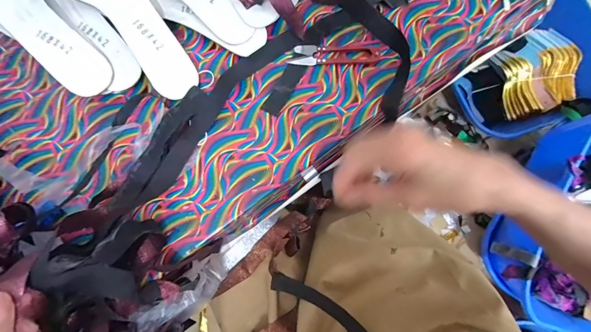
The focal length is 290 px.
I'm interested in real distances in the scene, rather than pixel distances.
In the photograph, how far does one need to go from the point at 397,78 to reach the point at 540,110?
34.84 inches

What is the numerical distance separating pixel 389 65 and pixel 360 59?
0.037 m

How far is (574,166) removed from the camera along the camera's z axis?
647mm

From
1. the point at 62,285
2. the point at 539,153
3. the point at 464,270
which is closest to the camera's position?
the point at 62,285

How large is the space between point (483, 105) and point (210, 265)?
1059 millimetres

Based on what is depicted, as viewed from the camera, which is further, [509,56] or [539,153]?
[509,56]

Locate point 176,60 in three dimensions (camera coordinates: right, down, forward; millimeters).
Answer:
(-144, -127, 347)

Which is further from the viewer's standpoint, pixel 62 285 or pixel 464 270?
pixel 464 270

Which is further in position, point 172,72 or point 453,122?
point 453,122

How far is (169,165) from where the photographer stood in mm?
333

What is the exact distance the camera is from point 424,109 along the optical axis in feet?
3.418

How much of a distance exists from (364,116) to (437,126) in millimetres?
767

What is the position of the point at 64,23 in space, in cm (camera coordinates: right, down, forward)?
(-27.2, -16.8, 33.9)

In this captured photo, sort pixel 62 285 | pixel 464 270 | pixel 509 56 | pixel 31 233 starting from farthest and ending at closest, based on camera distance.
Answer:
pixel 509 56
pixel 464 270
pixel 31 233
pixel 62 285

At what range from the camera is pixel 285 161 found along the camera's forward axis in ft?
1.108

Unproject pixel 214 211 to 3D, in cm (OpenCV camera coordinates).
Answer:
(-9.3, 5.2, 33.0)

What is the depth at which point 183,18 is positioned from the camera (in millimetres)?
356

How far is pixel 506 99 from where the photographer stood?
0.962 m

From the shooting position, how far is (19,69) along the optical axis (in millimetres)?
372

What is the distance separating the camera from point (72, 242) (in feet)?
1.057

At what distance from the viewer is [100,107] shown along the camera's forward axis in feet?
1.174

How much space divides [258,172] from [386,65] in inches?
8.11

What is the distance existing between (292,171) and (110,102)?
0.243m
